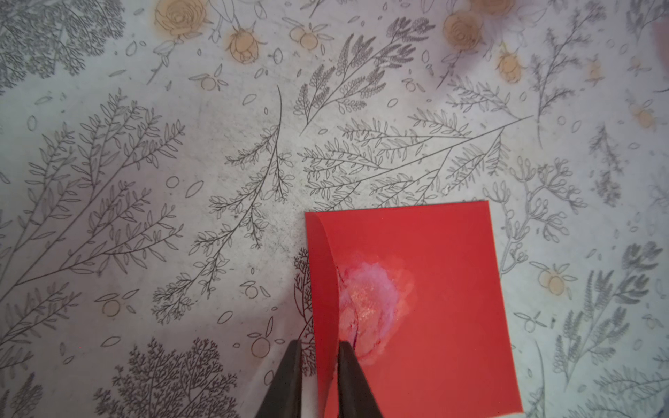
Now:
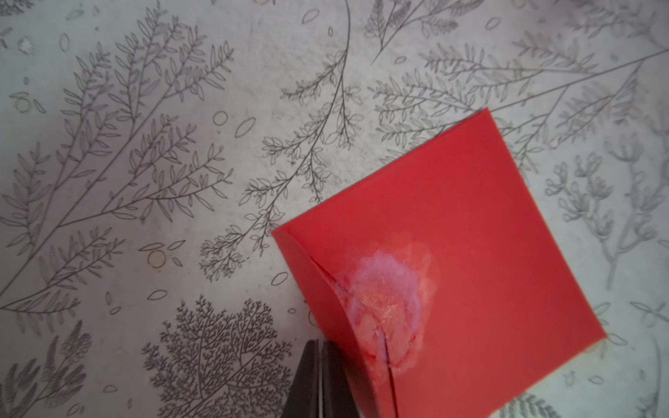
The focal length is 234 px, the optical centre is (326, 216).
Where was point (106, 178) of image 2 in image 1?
[65, 238]
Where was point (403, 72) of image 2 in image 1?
[325, 140]
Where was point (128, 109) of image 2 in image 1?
[88, 177]
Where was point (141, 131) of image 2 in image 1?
[100, 195]
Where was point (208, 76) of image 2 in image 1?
[162, 148]
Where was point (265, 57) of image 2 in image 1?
[212, 131]
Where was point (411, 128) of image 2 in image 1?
[334, 183]
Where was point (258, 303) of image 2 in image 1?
[206, 341]
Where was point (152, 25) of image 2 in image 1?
[113, 108]
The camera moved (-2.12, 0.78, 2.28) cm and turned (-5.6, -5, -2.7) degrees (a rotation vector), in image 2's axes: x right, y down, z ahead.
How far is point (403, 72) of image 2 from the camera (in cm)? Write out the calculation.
Same point in image 1: (325, 140)
Lens distortion: small, but non-square pixels can throw off triangulation
Depth ≈ 10.4 cm
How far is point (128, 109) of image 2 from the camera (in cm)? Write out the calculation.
Same point in image 1: (88, 177)
Lens distortion: small
Corrected for the turn = (88, 177) rotated by (5.6, 5, 2.7) degrees = (124, 147)
Parallax in y = 147 - 109 = 38 px
Pixels from centre = 147 - 216 = -69 px
Depth = (focal length · move down - pixels from centre · move ahead) / parallax = (234 · 0.78 - (-69) · 2.28) / 38 = (182.52 - (-157.32)) / 38 = 339.84 / 38 = 8.9 cm
